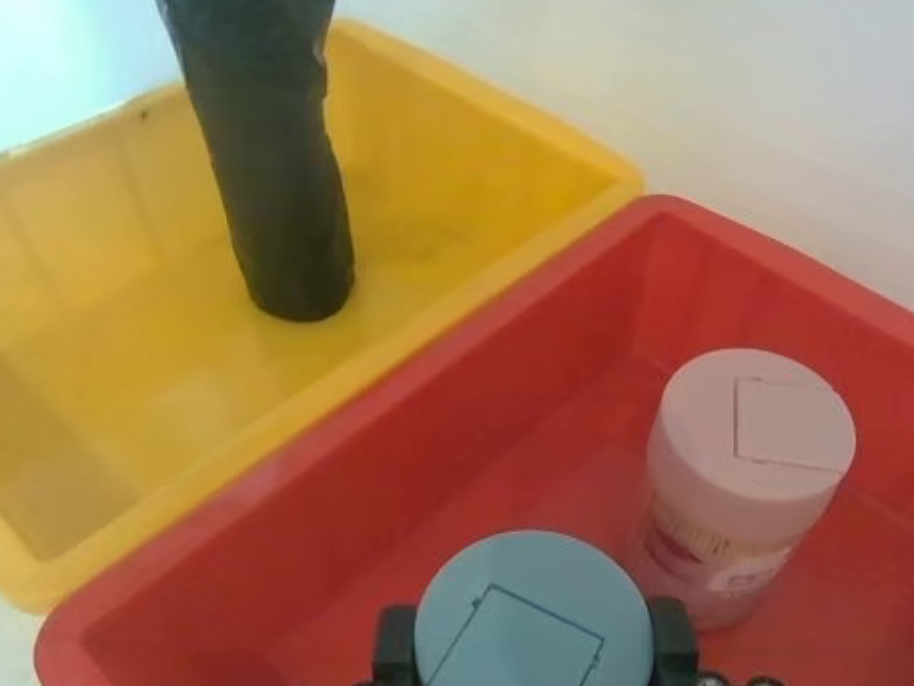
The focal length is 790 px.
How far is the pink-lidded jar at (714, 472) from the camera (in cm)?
20.2
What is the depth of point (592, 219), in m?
0.270
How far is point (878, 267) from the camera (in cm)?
32.6
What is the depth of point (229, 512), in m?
0.196
